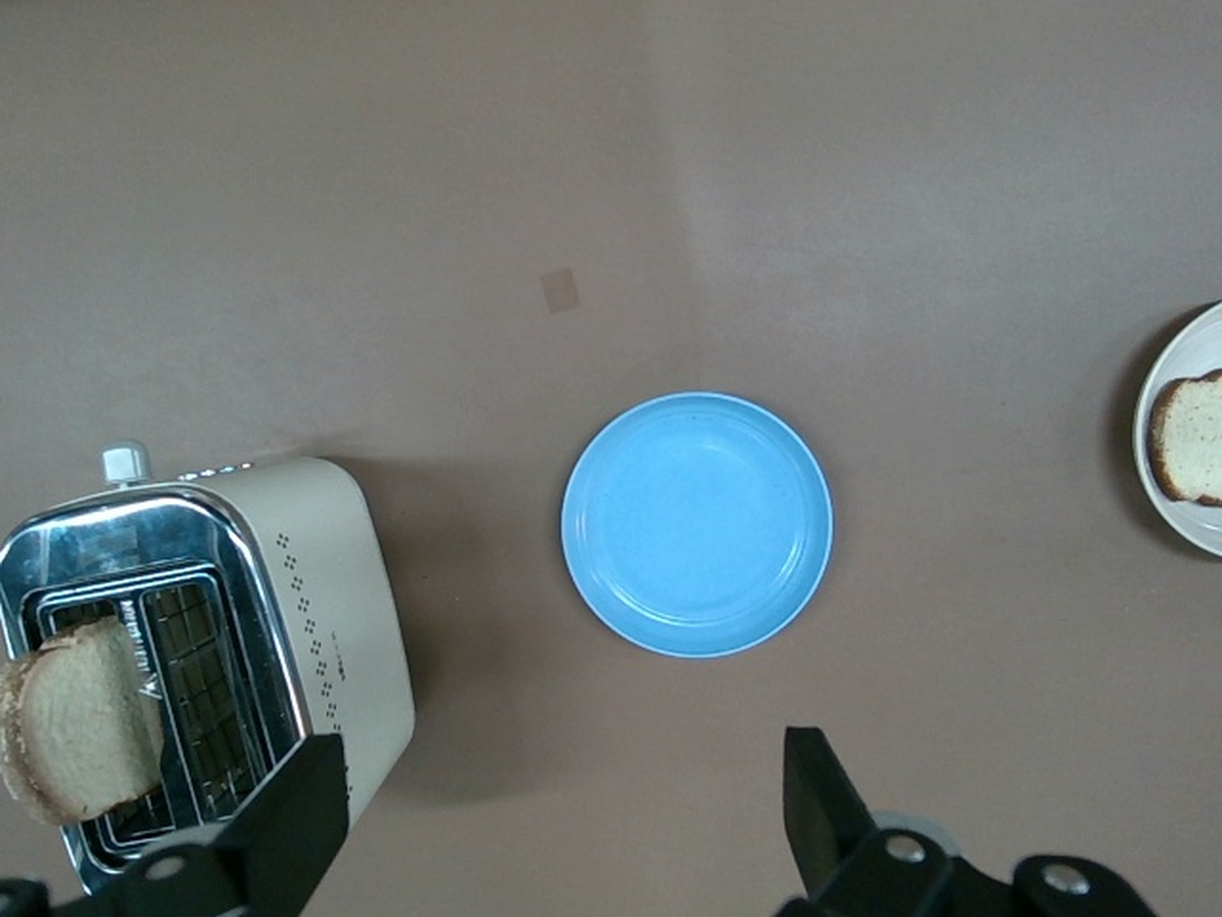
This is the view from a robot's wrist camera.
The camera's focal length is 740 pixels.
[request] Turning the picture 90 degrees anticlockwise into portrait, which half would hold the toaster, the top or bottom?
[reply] Bottom
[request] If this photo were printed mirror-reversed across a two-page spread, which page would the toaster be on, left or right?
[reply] Right
